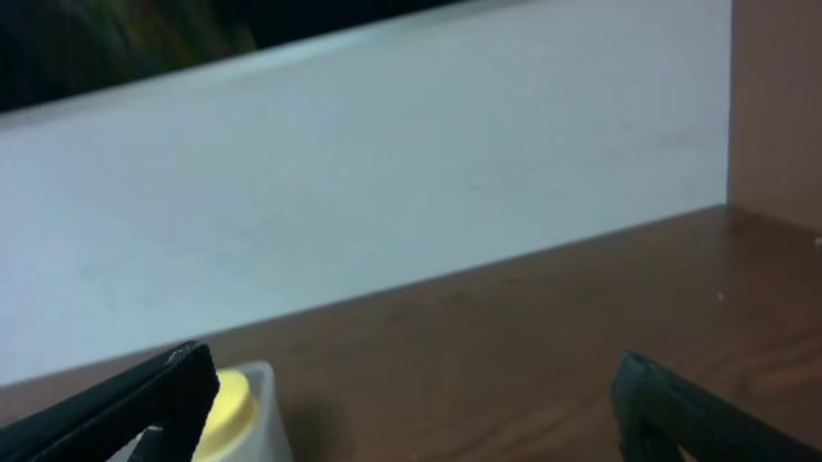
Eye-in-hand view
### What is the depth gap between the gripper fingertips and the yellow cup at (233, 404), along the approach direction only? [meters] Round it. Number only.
0.14

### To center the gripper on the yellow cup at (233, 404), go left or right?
left

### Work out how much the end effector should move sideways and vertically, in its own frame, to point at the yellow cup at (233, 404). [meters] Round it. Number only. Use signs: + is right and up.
[-0.12, -0.17]

